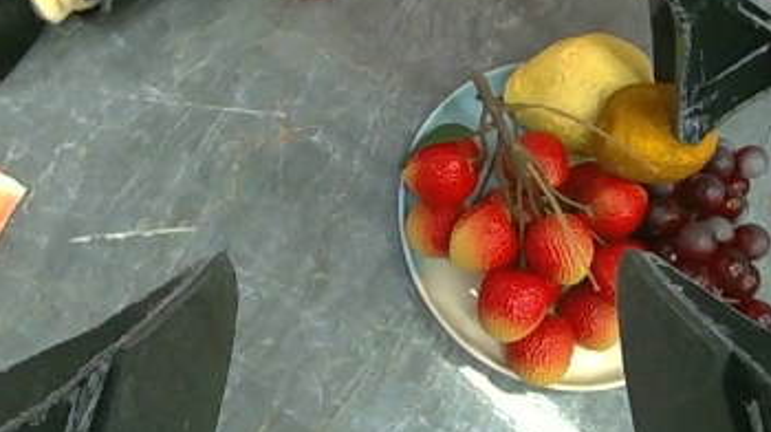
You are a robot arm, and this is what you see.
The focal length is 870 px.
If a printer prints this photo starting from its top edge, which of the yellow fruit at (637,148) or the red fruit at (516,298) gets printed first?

The yellow fruit

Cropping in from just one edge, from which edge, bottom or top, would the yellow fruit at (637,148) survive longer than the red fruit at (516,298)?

Bottom

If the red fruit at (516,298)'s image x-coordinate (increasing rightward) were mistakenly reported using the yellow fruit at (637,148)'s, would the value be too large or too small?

Too large

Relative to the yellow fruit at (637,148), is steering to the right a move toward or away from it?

Toward

